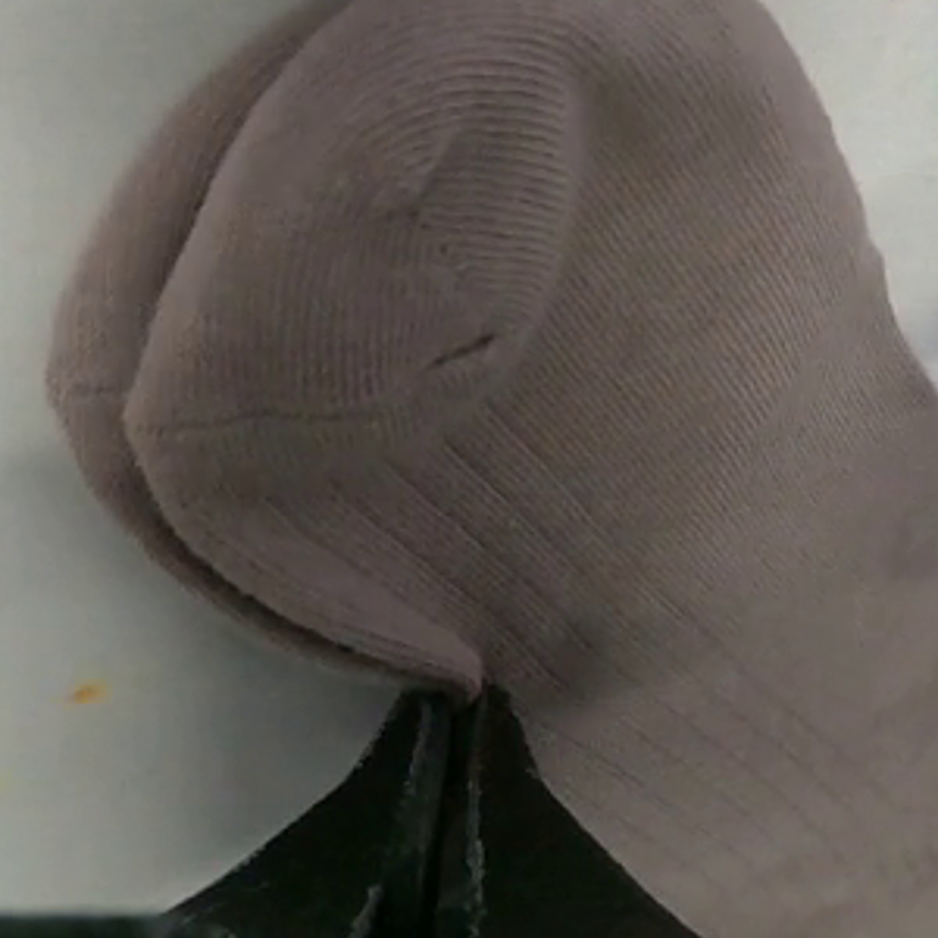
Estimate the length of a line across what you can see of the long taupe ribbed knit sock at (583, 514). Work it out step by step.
Actual size ~ 8.3 cm
Opposite edges: (316, 652), (906, 349)
Size in the image = sqrt((906 - 316)**2 + (652 - 349)**2) = 663 px
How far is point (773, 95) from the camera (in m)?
0.13
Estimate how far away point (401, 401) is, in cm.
12.6
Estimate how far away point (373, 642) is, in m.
0.14
